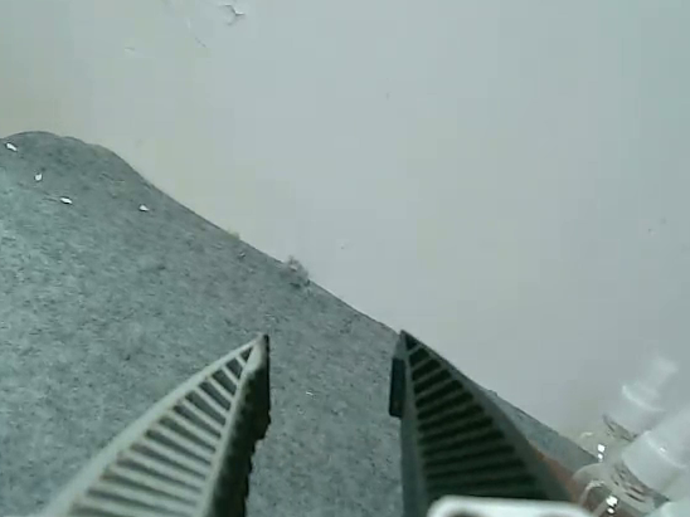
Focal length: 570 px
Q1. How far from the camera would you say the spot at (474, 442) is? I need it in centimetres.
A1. ~9.9cm.

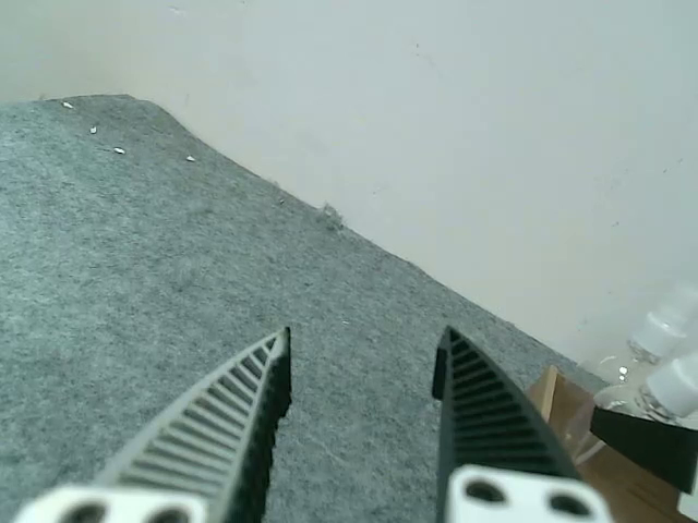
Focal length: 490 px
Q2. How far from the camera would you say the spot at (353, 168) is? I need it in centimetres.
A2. ~48.8cm.

